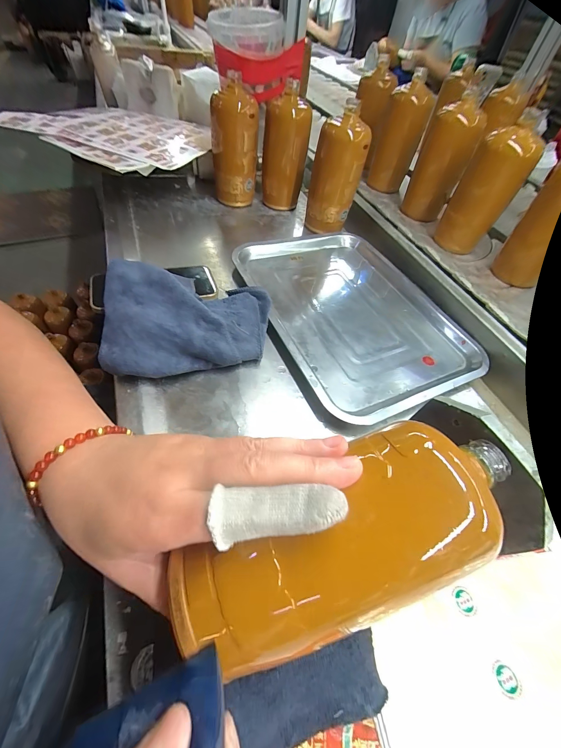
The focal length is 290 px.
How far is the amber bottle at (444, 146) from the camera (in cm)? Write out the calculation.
Edge pixels: (484, 70), (410, 219)
Physical size ~ 31.0 cm
Size in the image = sqrt((484 - 410)**2 + (219 - 70)**2) = 166 px
Distance = focal length * physical size / size in the image = 290 * 31.0 / 166 = 54.2 cm
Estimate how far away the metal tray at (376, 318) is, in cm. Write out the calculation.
Edge pixels: (286, 240), (397, 418)
Physical size ~ 31.7 cm
Size in the image = sqrt((397 - 286)**2 + (418 - 240)**2) = 210 px
Distance = focal length * physical size / size in the image = 290 * 31.7 / 210 = 43.8 cm
